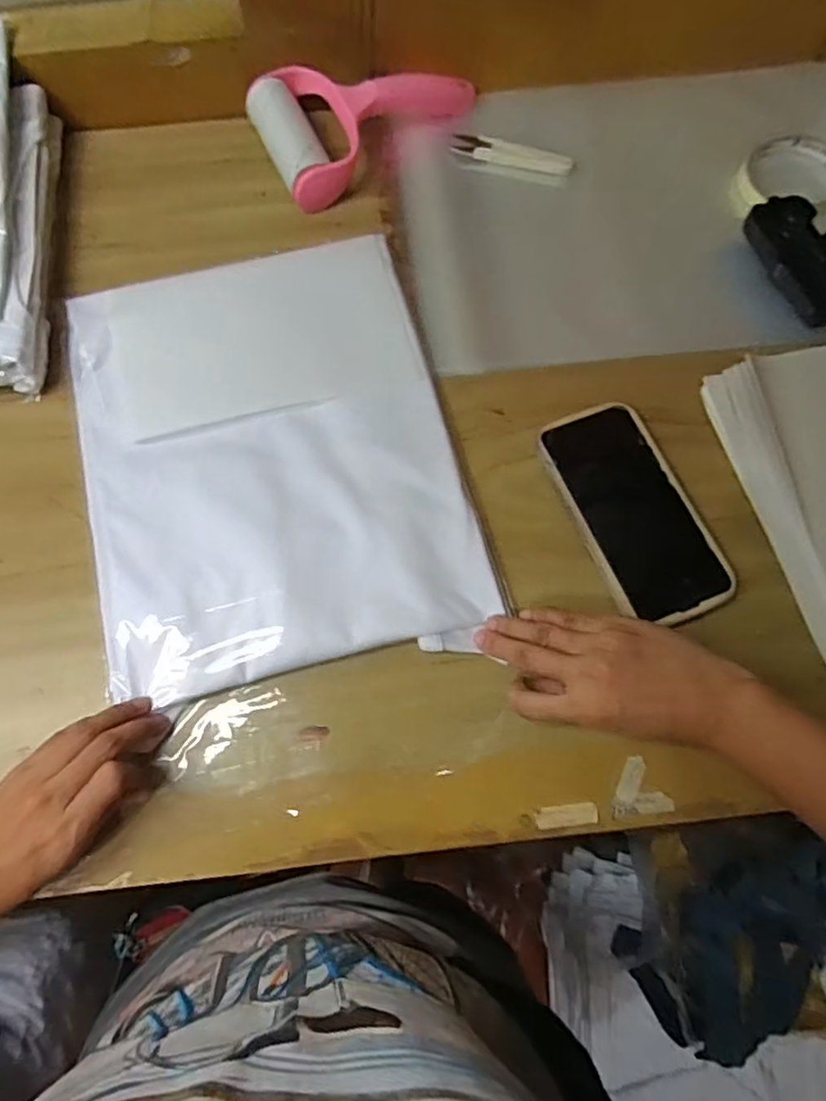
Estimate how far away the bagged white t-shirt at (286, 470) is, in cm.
44.2
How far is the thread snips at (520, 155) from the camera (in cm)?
52.7
